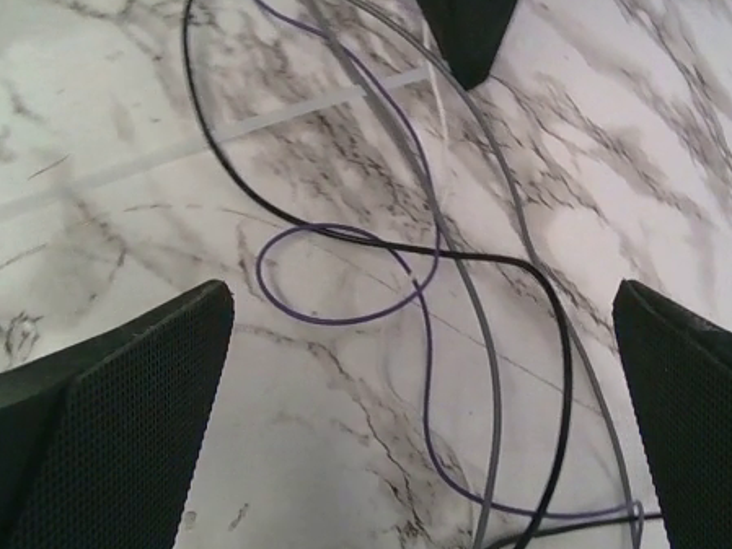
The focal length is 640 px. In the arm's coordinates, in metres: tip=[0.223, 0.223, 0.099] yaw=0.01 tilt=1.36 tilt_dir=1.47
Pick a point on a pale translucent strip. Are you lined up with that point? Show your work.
Pale translucent strip: pixel (15, 207)
Where the gripper would land if it went straight down: (304, 376)
Error right in the image ≈ -0.097 m
Error up in the image ≈ 0.041 m
Image right, in the arm's axes = (cos(yaw), sin(yaw)) = (cos(0.01), sin(0.01)) = (1.000, 0.010)
Image up, in the arm's axes = (-sin(yaw), cos(yaw)) = (-0.010, 1.000)
Move = error right × image right + error up × image up = -0.097 × (1.000, 0.010) + 0.041 × (-0.010, 1.000) = (-0.097, 0.040) m
Goal = tip + move = (0.223, 0.223) + (-0.097, 0.040) = (0.126, 0.263) m
Length of the move = √((-0.097)² + 0.040²) = 0.105 m
Lined up (within 0.02 m)? 0.105 ≥ 0.02, so no
